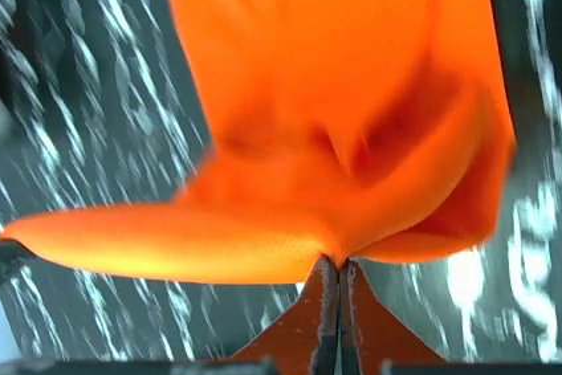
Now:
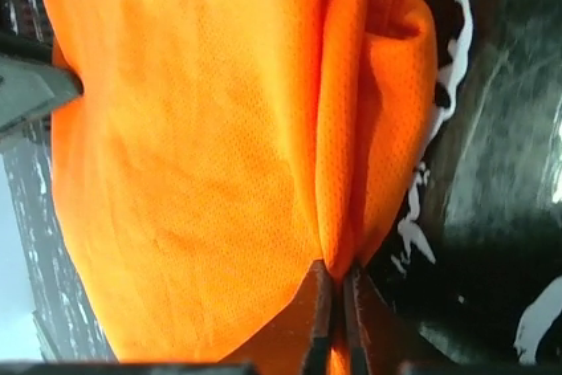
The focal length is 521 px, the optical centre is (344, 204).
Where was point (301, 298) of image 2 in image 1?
on the gripper
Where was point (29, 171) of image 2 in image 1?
[21, 155]
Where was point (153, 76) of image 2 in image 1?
out of view
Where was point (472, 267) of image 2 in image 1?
out of view
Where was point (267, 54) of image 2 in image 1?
out of view
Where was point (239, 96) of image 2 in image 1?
out of view
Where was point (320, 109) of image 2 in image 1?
out of view
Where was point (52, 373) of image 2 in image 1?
on the gripper
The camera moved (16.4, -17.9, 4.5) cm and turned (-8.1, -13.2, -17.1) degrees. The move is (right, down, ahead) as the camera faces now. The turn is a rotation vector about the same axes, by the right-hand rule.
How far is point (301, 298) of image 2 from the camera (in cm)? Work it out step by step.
Match in image 1: it moves with the camera, so can't triangulate
Depth by eye ≈ 11.2 cm
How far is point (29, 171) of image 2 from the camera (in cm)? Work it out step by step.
Match in image 1: (21, 155)
Lens distortion: small
Corrected for the turn = (21, 155) rotated by (8.1, 13.2, 17.1) degrees = (196, 18)
Disparity in x = 196 - 29 = 167 px
Pixels from centre = 196 - 344 = -148 px
Depth = (focal length × move right - pixels from centre × move ahead) / disparity = (521 × 16.4 - (-148) × 4.5) / 167 = (8544.4 - (-666)) / 167 = 9210.4 / 167 = 55.2 cm
